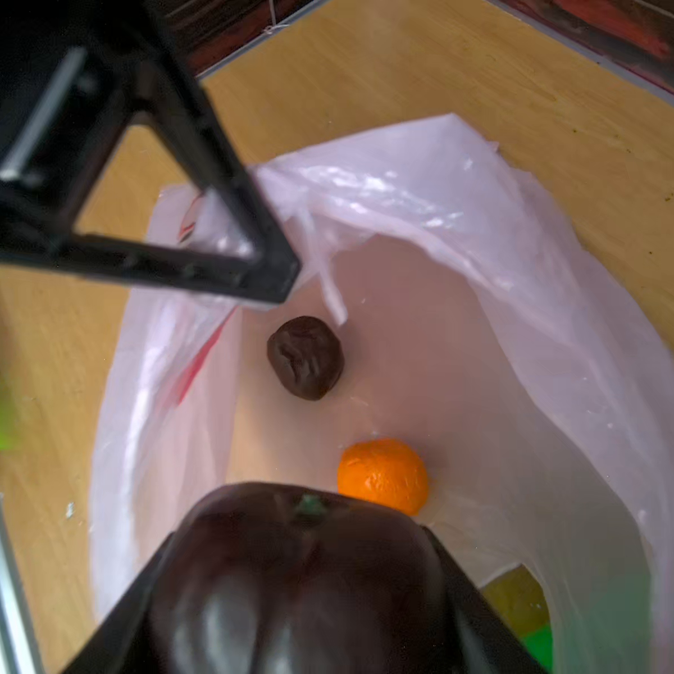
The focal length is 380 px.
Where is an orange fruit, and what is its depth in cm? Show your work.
Location: (382, 471)
Edges: (341, 458), (428, 484)
Size in the image = √((428 - 341)² + (484 - 458)²) = 91 px
True size ≈ 5.5 cm
Distance from the camera = focal length · true size / size in the image = 380 · 5.5 / 91 = 23.0 cm
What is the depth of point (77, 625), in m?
0.276
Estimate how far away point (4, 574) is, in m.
0.294
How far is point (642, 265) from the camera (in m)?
0.312
